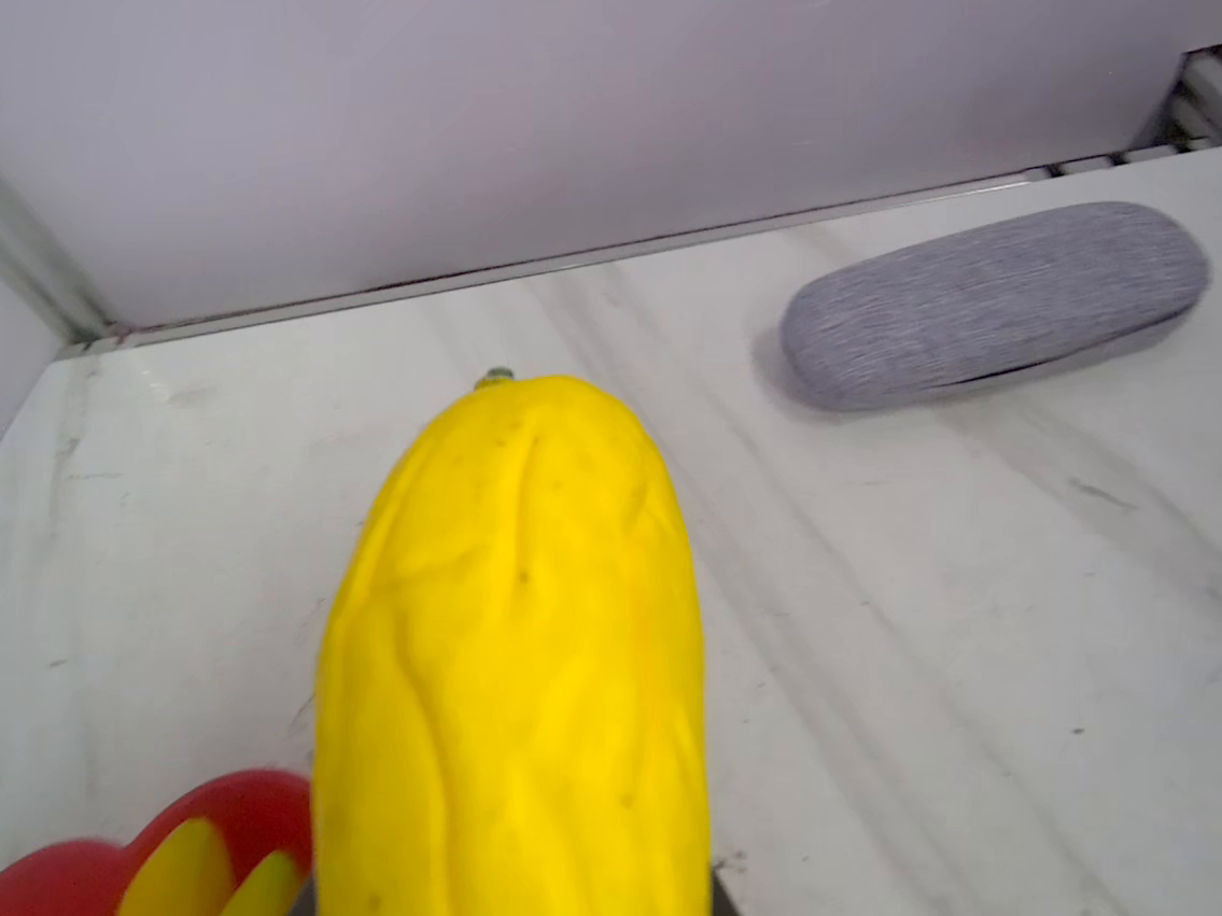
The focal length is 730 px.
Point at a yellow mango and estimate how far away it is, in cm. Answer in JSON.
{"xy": [507, 786], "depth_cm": 5.6}
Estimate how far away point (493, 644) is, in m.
0.062
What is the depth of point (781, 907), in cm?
21.9
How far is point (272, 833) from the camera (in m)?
0.225
